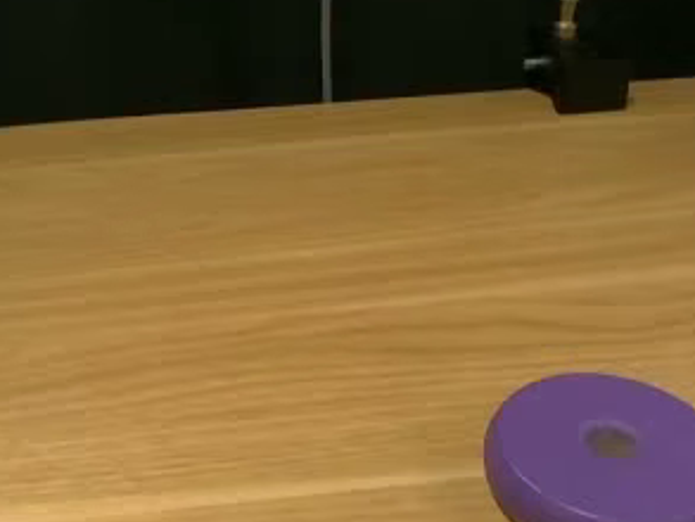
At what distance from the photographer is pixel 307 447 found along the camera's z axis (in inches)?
12.87

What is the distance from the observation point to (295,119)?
585 millimetres

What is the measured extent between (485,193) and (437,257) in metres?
0.074

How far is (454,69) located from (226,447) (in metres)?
0.467

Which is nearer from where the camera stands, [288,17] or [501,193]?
[501,193]

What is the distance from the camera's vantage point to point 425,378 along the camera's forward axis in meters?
0.363

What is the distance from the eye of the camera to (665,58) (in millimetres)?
760

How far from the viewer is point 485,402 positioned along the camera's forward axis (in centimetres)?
35.1

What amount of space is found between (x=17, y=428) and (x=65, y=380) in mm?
30

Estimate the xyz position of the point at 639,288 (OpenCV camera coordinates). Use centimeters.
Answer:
(12.7, 1.2, 42.4)

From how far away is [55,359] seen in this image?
366 millimetres

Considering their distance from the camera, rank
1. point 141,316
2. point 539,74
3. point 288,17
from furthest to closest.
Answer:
1. point 288,17
2. point 539,74
3. point 141,316

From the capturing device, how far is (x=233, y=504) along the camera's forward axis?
30.3cm

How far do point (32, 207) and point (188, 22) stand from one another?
9.41 inches

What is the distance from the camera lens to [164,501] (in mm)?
301

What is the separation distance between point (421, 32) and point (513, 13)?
0.233 feet

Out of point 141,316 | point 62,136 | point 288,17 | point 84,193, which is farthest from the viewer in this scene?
point 288,17

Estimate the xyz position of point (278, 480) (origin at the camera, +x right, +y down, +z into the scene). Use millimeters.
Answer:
(-24, 74, 312)

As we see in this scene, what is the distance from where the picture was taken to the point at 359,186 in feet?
1.658

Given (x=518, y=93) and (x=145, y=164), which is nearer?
(x=145, y=164)

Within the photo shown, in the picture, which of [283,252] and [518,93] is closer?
[283,252]

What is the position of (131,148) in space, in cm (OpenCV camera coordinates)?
(-12.9, -6.7, 54.5)

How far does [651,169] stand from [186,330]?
0.287 meters
